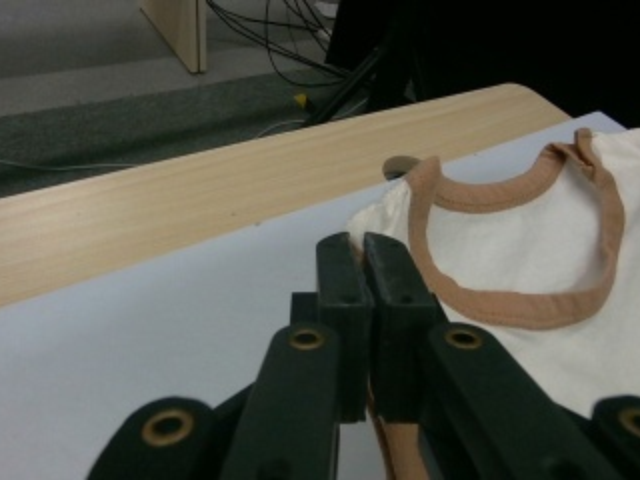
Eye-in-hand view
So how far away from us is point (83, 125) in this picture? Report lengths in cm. 130.5cm
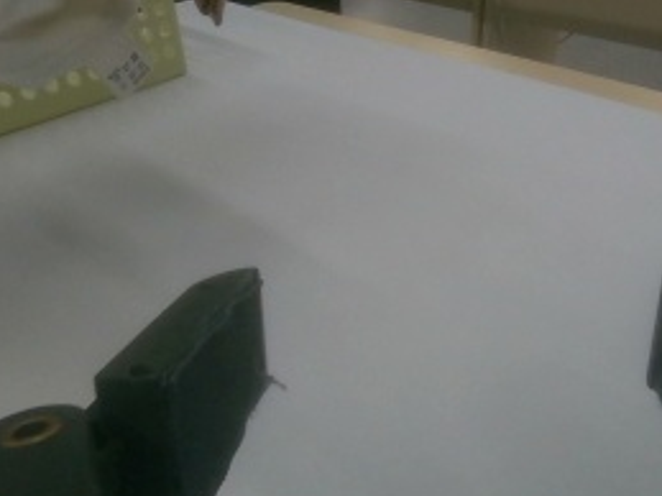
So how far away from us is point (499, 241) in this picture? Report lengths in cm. 26.3cm
